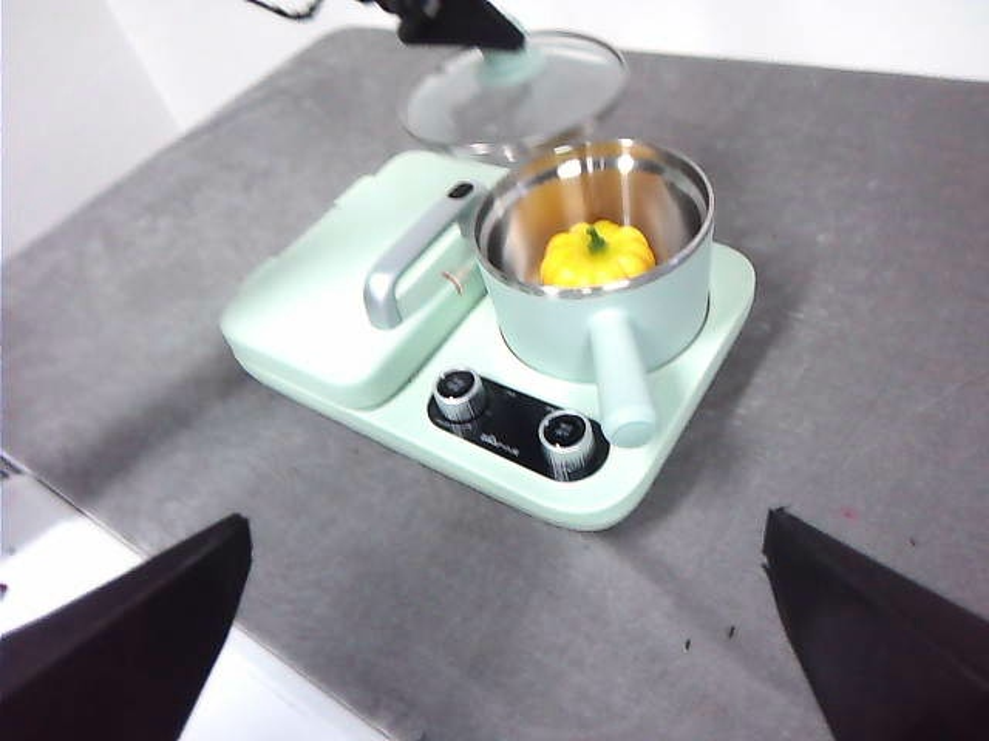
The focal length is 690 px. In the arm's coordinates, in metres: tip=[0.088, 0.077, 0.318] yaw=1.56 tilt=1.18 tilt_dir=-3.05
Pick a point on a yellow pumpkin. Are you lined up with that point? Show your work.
Yellow pumpkin: pixel (595, 255)
Going straight down, the gripper lands: below the image
Offset right in the image ≈ 0.017 m
Offset up in the image ≈ 0.326 m
Image right, in the arm's axes = (cos(yaw), sin(yaw)) = (cos(1.56), sin(1.56)) = (0.011, 1.000)
Image up, in the arm's axes = (-sin(yaw), cos(yaw)) = (-1.000, 0.011)
Move = offset right · image right + offset up · image up = 0.017 · (0.011, 1.000) + 0.326 · (-1.000, 0.011) = (-0.326, 0.021) m
New position = tip + move = (0.088, 0.077) + (-0.326, 0.021) = (-0.238, 0.098) m
Distance to move = √((-0.326)² + 0.021²) = 0.327 m
Lined up (within 0.02 m)? 0.327 ≥ 0.02, so no
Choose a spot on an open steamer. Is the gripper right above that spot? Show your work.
Open steamer: pixel (618, 309)
Going straight down, the gripper lands: below the image
Offset right in the image ≈ 0.026 m
Offset up in the image ≈ 0.258 m
Image right, in the arm's axes = (cos(yaw), sin(yaw)) = (cos(1.56), sin(1.56)) = (0.011, 1.000)
Image up, in the arm's axes = (-sin(yaw), cos(yaw)) = (-1.000, 0.011)
Move = offset right · image right + offset up · image up = 0.026 · (0.011, 1.000) + 0.258 · (-1.000, 0.011) = (-0.258, 0.029) m
New position = tip + move = (0.088, 0.077) + (-0.258, 0.029) = (-0.170, 0.106) m
Distance to move = √((-0.258)² + 0.029²) = 0.260 m
Lined up (within 0.02 m)? 0.260 ≥ 0.02, so no
